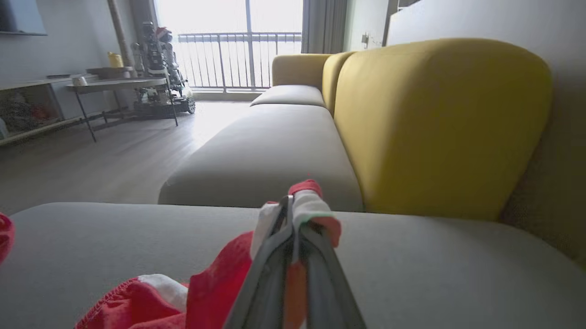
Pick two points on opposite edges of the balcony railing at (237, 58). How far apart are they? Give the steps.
Real size ≈ 76.0 cm
Endpoints: (237, 33), (238, 88)
Size in pixels = √((238 − 237)² + (88 − 33)²) = 55 px
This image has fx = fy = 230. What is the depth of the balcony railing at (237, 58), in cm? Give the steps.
Depth = focal length × real size / size in pixels = 230 × 76.0 / 55 = 317.8 cm
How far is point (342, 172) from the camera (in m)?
0.634
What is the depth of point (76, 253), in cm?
32.3
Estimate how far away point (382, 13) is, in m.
1.448
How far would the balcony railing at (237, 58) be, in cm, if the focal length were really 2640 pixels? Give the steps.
Depth = focal length × real size / size in pixels = 2640 × 76.0 / 55 = 3648.0 cm
